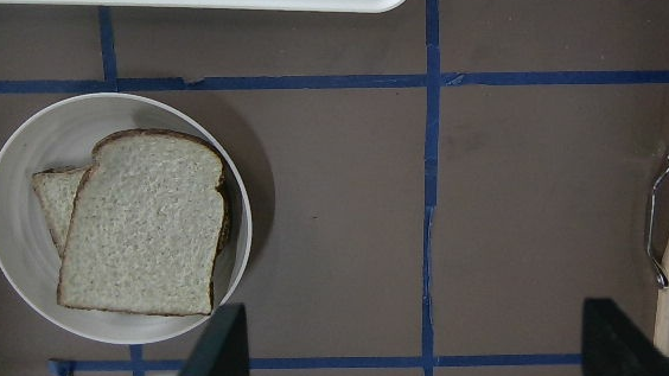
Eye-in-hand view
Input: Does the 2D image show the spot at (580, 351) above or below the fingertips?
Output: In the 2D image, the spot at (580, 351) is below the fingertips.
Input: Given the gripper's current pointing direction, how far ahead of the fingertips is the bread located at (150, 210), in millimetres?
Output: Approx. 225mm.
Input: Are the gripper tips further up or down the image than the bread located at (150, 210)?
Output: In the image, the gripper tips appear further down.
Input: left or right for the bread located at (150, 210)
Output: Going by the photo, left.
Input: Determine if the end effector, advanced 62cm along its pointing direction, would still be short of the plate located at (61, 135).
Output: No
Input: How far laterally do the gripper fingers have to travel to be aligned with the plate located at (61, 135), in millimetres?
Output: Probably 245mm left.
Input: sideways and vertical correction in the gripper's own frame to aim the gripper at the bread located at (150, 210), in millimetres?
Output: Move the gripper 167mm left and 34mm down.
